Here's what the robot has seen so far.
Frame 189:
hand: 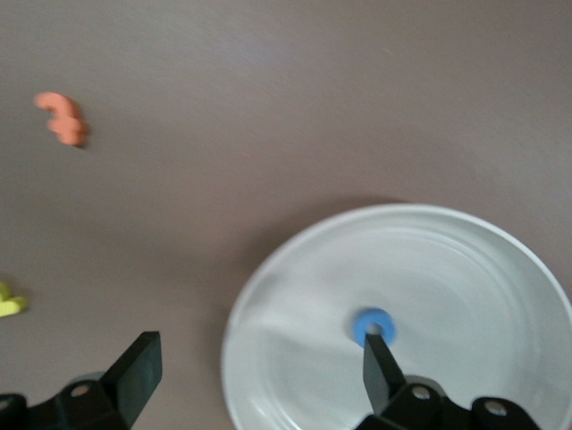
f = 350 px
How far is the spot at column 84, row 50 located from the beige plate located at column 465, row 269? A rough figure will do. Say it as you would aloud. Ten inches
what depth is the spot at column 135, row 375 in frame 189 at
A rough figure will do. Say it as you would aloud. Five inches
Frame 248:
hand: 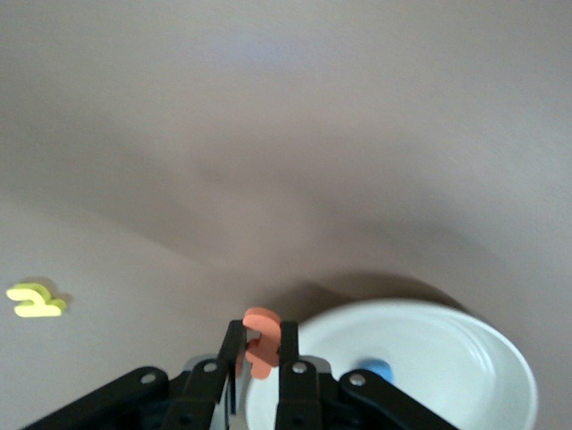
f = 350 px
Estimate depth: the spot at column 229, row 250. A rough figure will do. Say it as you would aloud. Nine inches
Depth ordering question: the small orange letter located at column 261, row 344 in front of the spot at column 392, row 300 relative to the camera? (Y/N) Y
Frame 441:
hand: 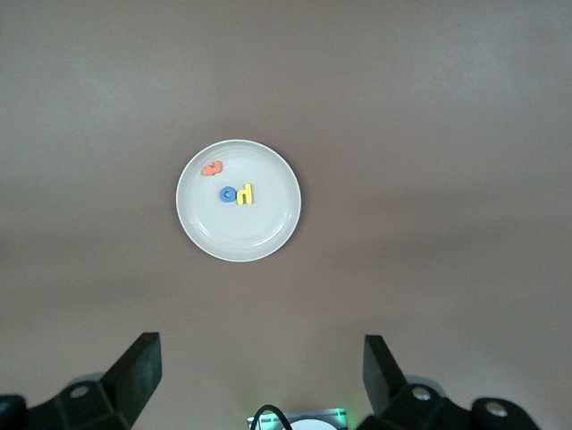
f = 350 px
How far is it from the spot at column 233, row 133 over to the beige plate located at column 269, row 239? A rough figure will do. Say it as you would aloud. Seven inches
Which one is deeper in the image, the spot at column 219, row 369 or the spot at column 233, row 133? The spot at column 219, row 369
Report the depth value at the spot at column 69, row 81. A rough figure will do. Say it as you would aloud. Twenty-one inches
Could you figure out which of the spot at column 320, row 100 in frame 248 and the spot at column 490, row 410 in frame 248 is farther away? The spot at column 490, row 410 in frame 248
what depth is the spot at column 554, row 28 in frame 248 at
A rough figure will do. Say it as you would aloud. Seven inches
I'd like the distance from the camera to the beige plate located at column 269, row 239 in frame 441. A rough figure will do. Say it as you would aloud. Twenty-three inches
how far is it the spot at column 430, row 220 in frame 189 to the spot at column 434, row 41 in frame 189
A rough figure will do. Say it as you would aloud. Four inches
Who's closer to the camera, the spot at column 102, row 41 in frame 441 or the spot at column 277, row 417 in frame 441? The spot at column 102, row 41 in frame 441
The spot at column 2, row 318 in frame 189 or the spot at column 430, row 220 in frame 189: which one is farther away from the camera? The spot at column 2, row 318 in frame 189
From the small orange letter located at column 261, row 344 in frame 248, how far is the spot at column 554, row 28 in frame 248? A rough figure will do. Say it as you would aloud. Eight inches
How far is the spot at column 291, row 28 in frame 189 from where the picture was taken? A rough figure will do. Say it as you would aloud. Eight inches
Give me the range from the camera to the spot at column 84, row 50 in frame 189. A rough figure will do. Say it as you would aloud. Eight inches
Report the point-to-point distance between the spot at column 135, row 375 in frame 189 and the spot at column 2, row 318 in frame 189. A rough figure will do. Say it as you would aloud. Seven inches
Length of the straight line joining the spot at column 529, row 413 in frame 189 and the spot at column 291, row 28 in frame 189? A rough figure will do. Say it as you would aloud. Ten inches
